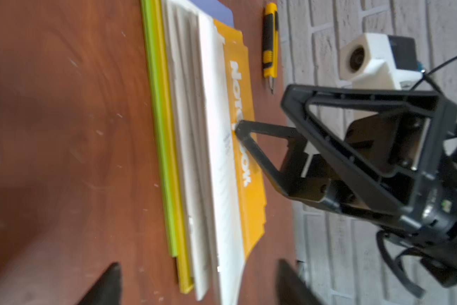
<question>Which way to the yellow utility knife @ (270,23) from the tool tip, left or right? Format: JSON</question>
<answer>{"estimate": "right"}</answer>
